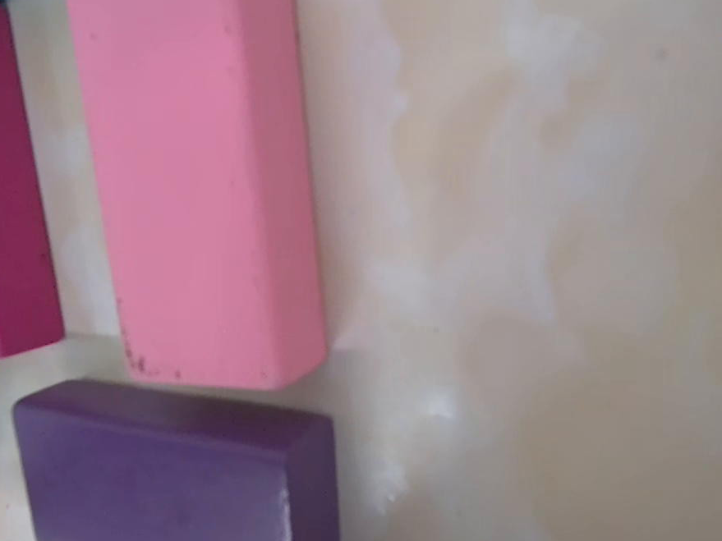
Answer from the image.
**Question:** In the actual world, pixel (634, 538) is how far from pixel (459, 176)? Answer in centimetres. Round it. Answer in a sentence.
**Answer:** A string stretched from pixel (634, 538) to pixel (459, 176) would measure 5 centimetres.

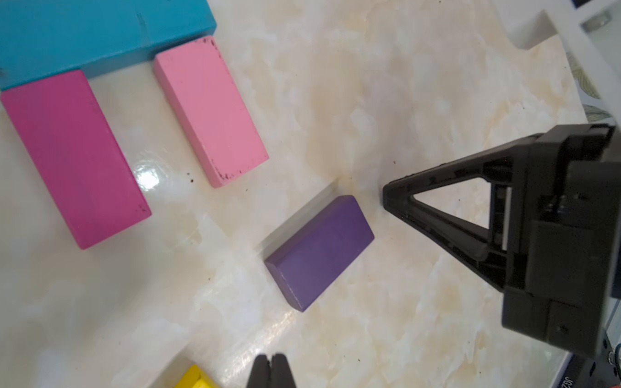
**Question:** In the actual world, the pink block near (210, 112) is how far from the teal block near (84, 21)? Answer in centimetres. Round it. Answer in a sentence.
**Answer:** A string stretched from the pink block near (210, 112) to the teal block near (84, 21) would measure 6 centimetres.

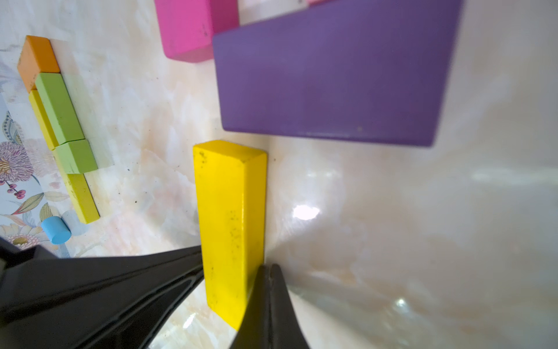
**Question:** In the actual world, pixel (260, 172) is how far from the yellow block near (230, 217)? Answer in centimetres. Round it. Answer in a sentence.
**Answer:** A string stretched from pixel (260, 172) to the yellow block near (230, 217) would measure 2 centimetres.

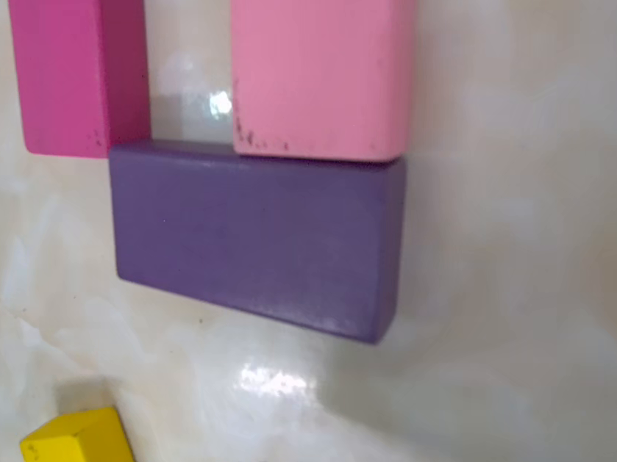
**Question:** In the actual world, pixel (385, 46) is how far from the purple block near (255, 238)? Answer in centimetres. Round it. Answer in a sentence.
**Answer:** A string stretched from pixel (385, 46) to the purple block near (255, 238) would measure 4 centimetres.

